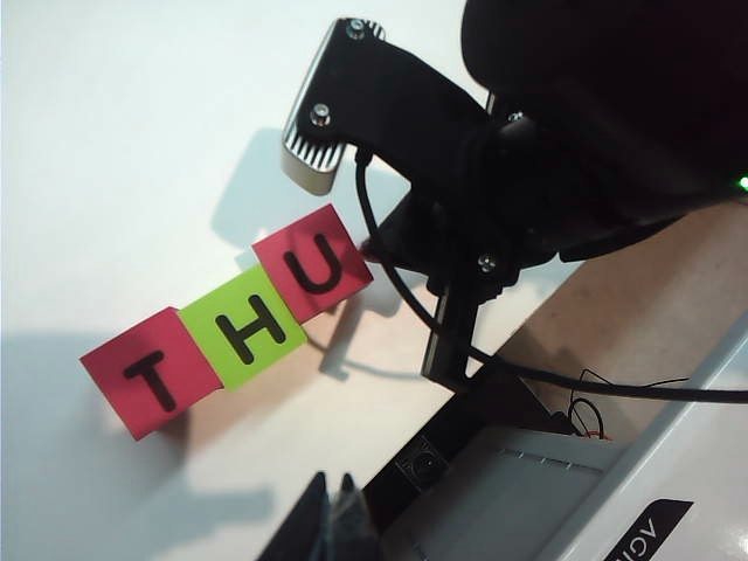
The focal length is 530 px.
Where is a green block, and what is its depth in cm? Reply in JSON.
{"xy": [240, 324], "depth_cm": 28.8}
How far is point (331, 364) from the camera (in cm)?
34.6
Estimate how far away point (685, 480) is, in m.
0.395
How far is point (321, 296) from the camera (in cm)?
29.8
